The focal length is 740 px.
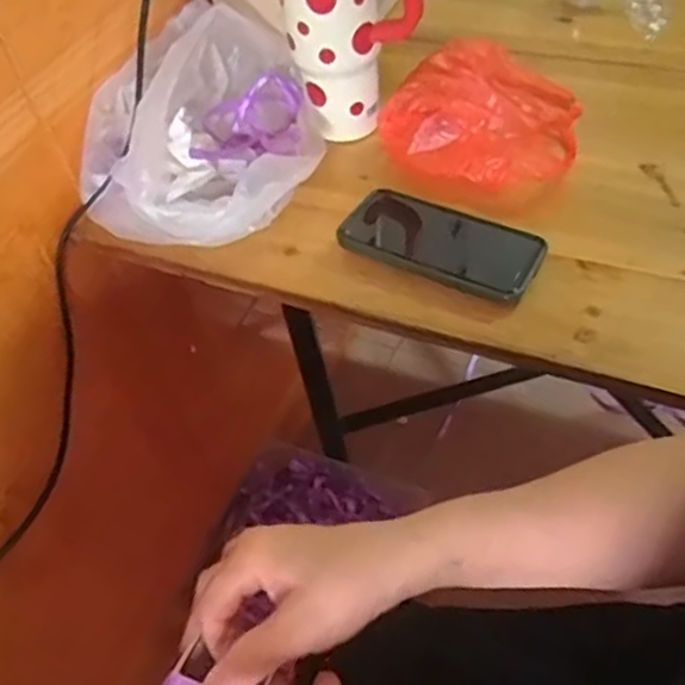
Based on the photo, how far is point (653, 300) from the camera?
0.552 m

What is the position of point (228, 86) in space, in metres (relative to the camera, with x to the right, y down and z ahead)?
(-0.112, -0.253, 0.722)

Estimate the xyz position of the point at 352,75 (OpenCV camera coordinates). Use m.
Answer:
(0.009, -0.243, 0.659)

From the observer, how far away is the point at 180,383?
982mm

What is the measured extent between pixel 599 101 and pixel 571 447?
0.679 metres

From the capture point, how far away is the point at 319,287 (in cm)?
60.0

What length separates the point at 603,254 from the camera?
0.586 metres

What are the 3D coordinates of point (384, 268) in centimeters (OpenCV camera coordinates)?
(3.5, -6.1, 60.6)

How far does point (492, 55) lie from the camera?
0.724 metres

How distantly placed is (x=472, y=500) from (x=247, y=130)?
44.8 cm

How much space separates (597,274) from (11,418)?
0.544 m

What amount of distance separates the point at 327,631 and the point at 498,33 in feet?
2.365

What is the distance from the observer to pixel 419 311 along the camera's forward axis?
1.885ft

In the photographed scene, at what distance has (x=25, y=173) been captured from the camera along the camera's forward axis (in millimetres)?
644

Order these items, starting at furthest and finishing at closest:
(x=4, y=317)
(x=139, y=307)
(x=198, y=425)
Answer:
(x=198, y=425)
(x=139, y=307)
(x=4, y=317)

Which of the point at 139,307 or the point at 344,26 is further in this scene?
the point at 139,307

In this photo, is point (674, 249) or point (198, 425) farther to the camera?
point (198, 425)

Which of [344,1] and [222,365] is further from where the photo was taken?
[222,365]

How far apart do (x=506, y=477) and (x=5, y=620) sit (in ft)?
2.612

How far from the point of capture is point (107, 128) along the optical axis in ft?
2.246

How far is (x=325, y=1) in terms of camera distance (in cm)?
59.9

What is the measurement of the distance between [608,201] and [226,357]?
59.3cm

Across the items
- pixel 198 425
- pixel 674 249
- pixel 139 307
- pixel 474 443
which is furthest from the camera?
pixel 474 443
